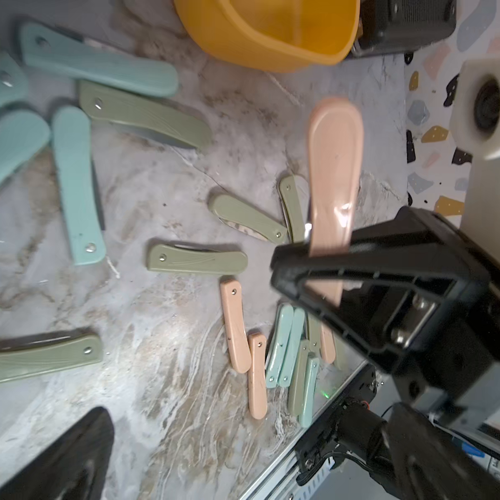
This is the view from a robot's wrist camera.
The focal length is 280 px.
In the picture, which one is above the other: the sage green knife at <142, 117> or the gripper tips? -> the sage green knife at <142, 117>
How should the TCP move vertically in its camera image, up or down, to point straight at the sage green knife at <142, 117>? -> up
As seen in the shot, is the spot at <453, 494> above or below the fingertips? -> below
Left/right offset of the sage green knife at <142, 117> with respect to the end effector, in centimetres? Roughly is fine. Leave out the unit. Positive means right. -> -8
